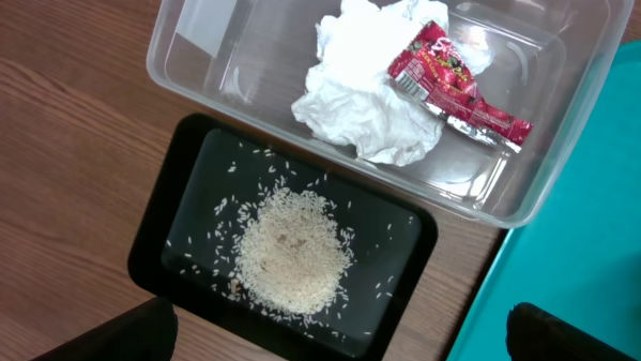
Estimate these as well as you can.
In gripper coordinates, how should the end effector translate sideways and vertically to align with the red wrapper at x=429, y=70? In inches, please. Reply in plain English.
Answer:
To line the gripper up with the red wrapper at x=429, y=70 in its own frame, it should move 3.0 in to the right and 1.4 in up.
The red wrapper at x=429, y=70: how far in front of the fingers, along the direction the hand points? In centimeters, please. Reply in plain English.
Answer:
For the fingertips to be even with the red wrapper at x=429, y=70, the arm must advance 26.0 cm.
